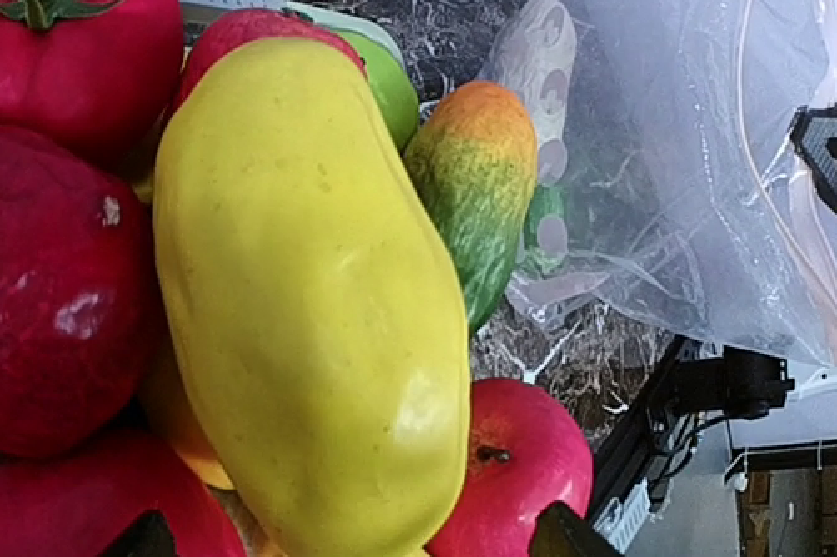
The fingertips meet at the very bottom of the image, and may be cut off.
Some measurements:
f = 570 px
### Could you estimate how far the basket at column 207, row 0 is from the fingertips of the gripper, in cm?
About 19 cm.

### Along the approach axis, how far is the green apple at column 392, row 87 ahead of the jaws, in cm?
About 18 cm.

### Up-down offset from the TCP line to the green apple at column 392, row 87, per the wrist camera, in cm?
Up: 5 cm.

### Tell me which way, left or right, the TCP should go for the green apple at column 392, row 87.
Right.

